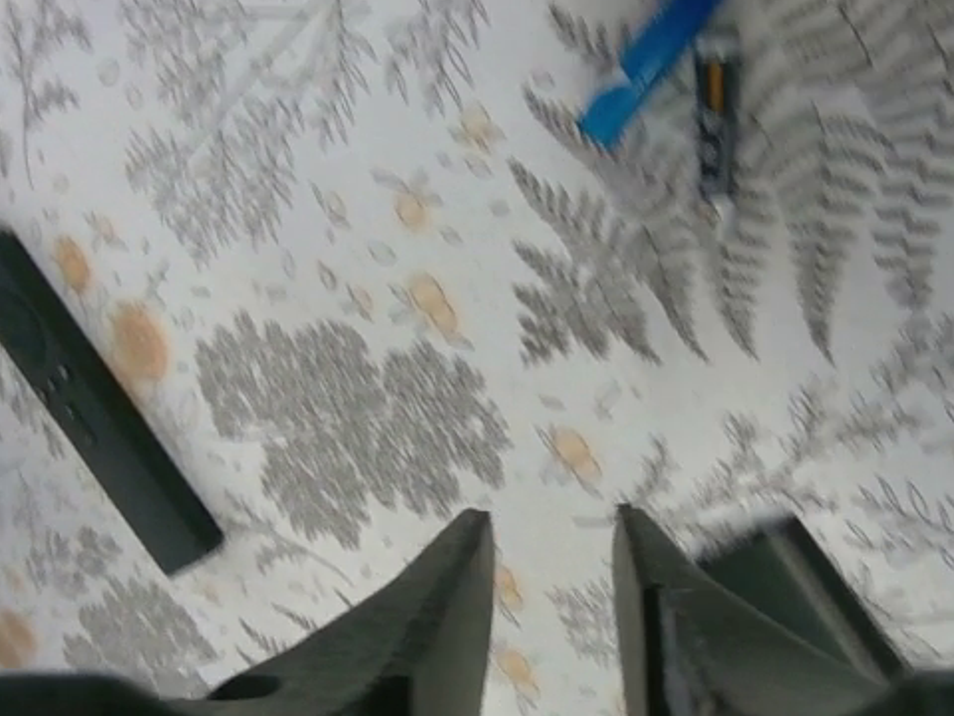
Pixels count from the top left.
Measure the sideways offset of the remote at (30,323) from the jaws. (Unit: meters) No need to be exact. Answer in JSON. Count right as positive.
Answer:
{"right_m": -0.20}
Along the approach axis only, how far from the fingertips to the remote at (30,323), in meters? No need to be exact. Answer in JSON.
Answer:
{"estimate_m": 0.16}
